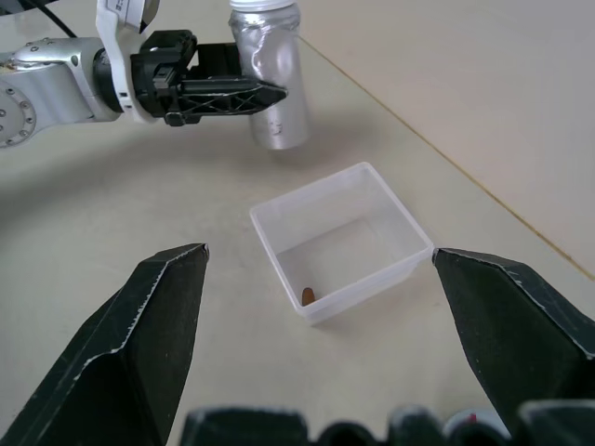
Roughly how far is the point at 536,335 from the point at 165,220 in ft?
0.847

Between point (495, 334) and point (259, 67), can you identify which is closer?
point (495, 334)

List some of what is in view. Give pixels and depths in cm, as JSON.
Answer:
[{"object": "translucent box", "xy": [339, 243], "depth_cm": 25.2}]

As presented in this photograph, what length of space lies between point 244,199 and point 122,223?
96mm

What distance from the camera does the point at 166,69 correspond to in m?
0.234

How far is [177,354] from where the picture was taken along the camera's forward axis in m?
0.077

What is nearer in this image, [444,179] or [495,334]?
[495,334]

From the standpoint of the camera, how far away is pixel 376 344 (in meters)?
0.204

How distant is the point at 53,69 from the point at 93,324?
240 millimetres

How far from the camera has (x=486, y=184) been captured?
0.897 ft

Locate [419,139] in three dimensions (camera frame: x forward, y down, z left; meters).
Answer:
(0.312, -0.072, -0.111)

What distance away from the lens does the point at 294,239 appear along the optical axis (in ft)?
0.832

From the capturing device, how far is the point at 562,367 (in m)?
0.061

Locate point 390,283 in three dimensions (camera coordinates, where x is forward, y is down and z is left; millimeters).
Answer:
(224, 37, -61)

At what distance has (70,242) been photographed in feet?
0.901

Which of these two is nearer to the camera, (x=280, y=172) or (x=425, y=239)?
(x=425, y=239)

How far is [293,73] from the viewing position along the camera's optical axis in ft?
0.795

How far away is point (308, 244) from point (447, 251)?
15.8 cm
